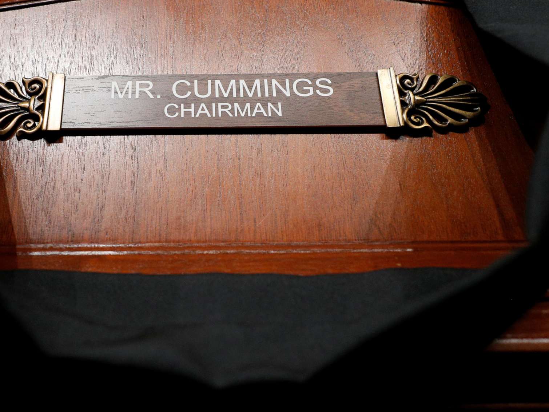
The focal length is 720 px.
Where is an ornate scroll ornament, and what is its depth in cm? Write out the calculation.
Position in the image: (437, 100)
Endpoints: (400, 96), (482, 105)
Apparent size = √((482 − 400)² + (105 − 96)²) = 82 px
Actual size ≈ 6.4 cm
Depth = focal length × actual size ÷ apparent size = 720 × 6.4 ÷ 82 = 56.2 cm
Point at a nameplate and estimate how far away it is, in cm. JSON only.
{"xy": [222, 102], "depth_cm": 55.0}
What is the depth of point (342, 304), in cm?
43.6
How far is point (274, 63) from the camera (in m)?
0.58
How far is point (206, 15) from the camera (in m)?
0.60
